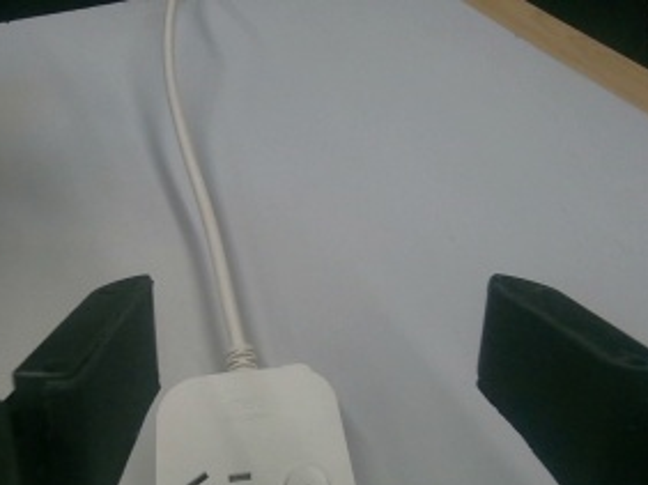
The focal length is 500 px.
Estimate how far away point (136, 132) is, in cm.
33.0
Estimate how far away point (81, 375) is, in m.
0.067
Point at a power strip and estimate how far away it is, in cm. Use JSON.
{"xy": [263, 472], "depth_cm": 17.2}
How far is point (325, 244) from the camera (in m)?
0.278
